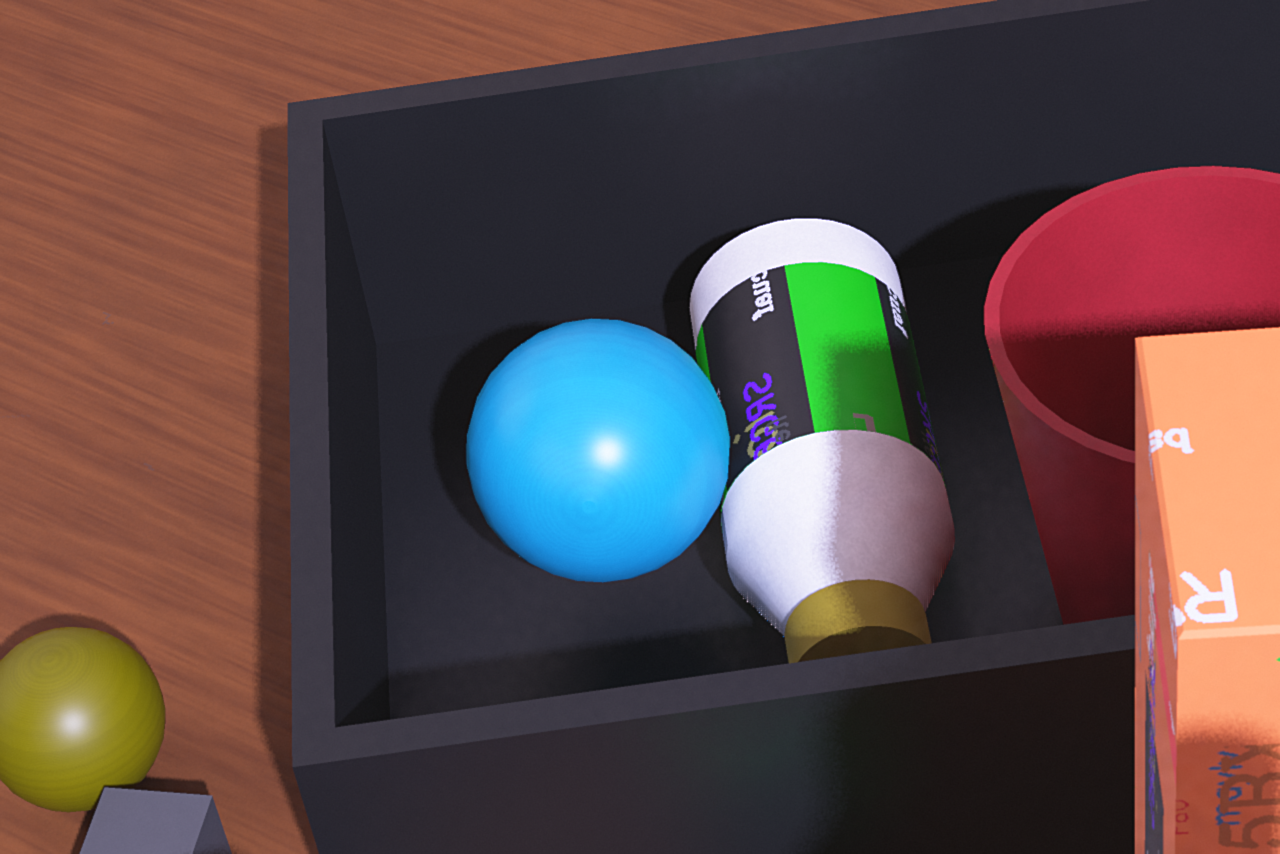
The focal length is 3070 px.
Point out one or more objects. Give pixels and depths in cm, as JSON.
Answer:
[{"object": "ball", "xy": [598, 450], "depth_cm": 63.3}]

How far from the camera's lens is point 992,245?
29.75 inches

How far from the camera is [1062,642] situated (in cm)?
57.4

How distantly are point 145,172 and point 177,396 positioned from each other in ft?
0.296

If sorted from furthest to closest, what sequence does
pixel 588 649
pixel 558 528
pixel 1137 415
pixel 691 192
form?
pixel 691 192 → pixel 588 649 → pixel 558 528 → pixel 1137 415

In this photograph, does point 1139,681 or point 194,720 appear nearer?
point 1139,681

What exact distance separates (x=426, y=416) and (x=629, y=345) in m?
0.108

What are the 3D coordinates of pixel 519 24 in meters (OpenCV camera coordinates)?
(-0.033, -0.112, 0.852)

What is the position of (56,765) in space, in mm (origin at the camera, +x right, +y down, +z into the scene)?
(-122, 71, 644)

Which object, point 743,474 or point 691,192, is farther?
point 691,192

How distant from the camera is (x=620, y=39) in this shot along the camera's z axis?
0.842 m

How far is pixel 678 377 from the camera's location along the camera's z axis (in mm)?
645

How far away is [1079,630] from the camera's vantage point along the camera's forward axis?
0.576 metres

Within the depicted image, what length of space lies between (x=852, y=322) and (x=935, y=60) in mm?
75

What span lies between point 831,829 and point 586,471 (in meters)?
0.091

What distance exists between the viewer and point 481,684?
2.226 ft

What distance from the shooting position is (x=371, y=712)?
641 mm

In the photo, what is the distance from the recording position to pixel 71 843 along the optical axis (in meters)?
0.664
